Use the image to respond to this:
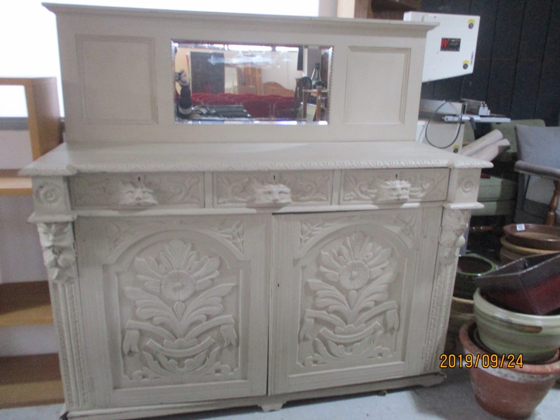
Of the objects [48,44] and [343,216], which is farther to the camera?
[48,44]

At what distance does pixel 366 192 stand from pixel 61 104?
132 centimetres

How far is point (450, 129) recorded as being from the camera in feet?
6.72

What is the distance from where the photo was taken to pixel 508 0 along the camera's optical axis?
11.0ft

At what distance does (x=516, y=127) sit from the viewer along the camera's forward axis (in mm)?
2725

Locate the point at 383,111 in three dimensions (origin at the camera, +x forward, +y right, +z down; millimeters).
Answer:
(1727, 412, -391)

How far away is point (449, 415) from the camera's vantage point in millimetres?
1539

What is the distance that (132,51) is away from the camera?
1.49 metres

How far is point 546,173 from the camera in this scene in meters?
2.40

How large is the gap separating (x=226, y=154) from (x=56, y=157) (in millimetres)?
500

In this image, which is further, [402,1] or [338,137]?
[402,1]

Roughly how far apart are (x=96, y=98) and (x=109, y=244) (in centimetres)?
55

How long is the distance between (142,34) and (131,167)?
55 cm

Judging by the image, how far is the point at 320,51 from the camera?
63.9 inches

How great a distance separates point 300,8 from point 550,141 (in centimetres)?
180

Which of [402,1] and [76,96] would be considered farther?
[402,1]

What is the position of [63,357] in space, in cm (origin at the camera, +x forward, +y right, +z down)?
(136, -68, 46)

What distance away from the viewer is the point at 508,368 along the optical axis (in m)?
1.43

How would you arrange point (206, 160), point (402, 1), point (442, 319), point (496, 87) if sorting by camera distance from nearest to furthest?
1. point (206, 160)
2. point (442, 319)
3. point (402, 1)
4. point (496, 87)

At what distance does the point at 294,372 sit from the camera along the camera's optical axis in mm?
1522

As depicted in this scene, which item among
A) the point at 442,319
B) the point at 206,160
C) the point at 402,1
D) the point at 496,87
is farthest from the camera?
the point at 496,87

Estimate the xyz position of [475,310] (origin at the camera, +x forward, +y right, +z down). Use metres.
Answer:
(1.55, 0.70, 0.36)

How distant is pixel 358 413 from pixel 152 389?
0.72 metres
